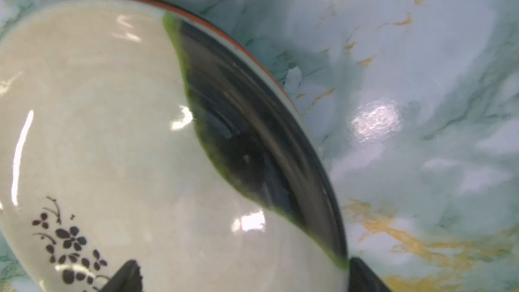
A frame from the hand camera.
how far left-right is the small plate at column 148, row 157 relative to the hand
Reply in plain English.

Looks like 0.040m to the left.

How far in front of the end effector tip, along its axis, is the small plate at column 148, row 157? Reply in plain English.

About 0.043m.

